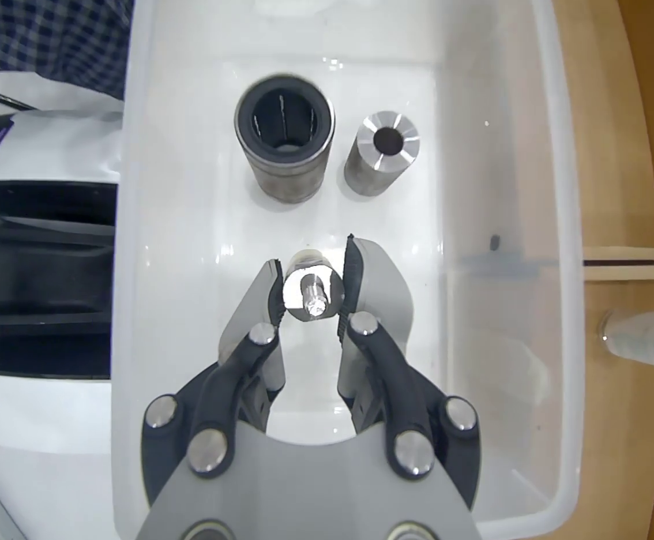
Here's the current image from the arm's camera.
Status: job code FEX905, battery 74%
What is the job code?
FEX905
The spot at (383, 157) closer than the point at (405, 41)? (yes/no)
Yes.
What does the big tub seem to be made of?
It seems to be made of translucent white plastic.
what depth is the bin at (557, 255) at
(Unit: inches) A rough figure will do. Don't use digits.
Five inches.
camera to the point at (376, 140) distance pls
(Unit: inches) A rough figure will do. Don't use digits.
Six inches.
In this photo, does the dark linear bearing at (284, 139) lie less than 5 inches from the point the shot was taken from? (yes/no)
No.
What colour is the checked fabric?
The checked fabric is dark blue.
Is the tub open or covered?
The tub is open at the top.
